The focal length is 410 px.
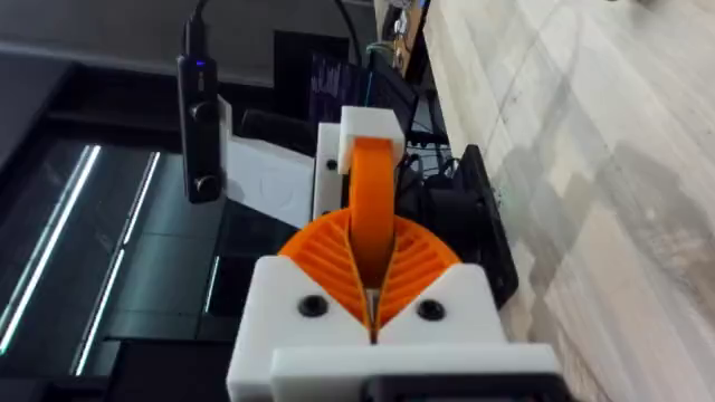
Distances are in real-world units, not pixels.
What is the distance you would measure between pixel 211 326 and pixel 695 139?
356.8 centimetres

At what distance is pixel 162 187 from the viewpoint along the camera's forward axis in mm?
3739

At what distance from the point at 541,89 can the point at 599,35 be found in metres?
0.075

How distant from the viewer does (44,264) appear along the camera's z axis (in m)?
2.878

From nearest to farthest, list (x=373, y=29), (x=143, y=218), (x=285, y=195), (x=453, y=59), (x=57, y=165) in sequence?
1. (x=285, y=195)
2. (x=453, y=59)
3. (x=373, y=29)
4. (x=57, y=165)
5. (x=143, y=218)

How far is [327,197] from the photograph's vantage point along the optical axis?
28.7cm

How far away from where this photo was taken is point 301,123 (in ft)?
1.178

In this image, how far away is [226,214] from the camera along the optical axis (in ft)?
12.405

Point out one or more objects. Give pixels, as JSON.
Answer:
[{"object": "holder", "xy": [363, 123]}]

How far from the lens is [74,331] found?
2.847 meters

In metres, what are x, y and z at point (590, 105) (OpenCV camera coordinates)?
(0.169, -0.066, 0.302)

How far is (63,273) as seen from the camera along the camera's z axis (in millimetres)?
2985

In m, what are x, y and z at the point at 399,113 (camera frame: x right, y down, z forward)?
(0.091, -0.200, 1.005)

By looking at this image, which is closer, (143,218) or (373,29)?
(373,29)

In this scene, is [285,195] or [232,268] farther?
[232,268]

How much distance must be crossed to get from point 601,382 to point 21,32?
4.052 m

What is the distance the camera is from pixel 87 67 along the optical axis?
3.254 meters

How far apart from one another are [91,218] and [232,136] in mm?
3560
